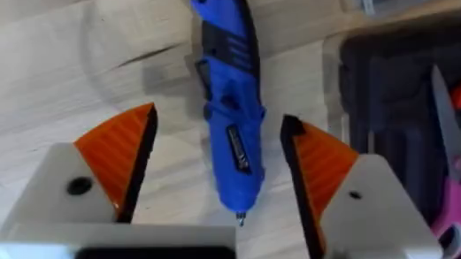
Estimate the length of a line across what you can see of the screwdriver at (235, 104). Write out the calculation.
Actual span ≈ 5.0 cm
Edge pixels: (203, 108), (261, 102)
Span in the image = √((261 - 203)² + (108 - 102)²) = 58 px
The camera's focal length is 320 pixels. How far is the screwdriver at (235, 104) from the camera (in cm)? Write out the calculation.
Distance = focal length · actual span / span in the image = 320 · 5.0 / 58 = 27.6 cm
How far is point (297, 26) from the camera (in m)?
0.298
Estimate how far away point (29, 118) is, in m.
0.297
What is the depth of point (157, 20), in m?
0.283
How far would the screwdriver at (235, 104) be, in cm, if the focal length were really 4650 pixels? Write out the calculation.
Distance = focal length · actual span / span in the image = 4650 · 5.0 / 58 = 400.9 cm
